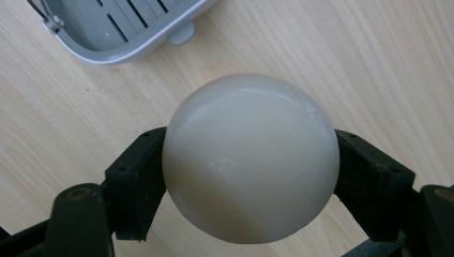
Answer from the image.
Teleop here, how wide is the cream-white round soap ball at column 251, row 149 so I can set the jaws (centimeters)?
It measures about 6.2 cm.

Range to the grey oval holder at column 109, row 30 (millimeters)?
Roughly 166 mm.

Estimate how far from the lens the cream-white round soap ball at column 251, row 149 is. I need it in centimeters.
7.6 cm.

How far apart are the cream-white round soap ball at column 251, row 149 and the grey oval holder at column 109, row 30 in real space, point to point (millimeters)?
That's roughly 150 mm.

